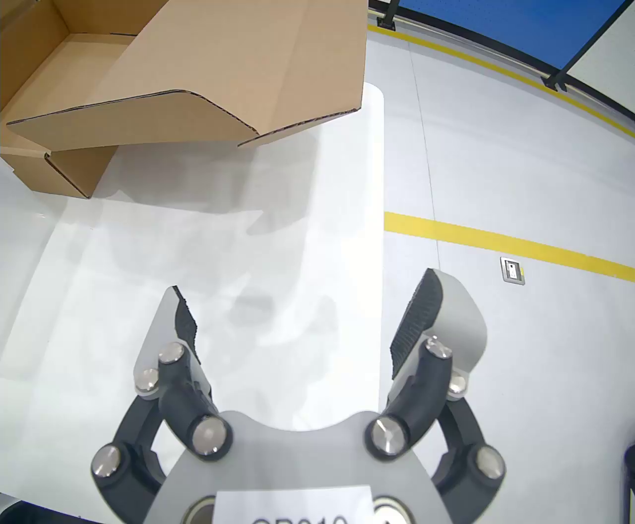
Can you tell how far point (186, 132) is from the camera?
=> ~6 in
Guess how far point (497, 253) is from the lens.
=> ~38 in
How much distance separates the camera from point (151, 145)?
=> ~10 in
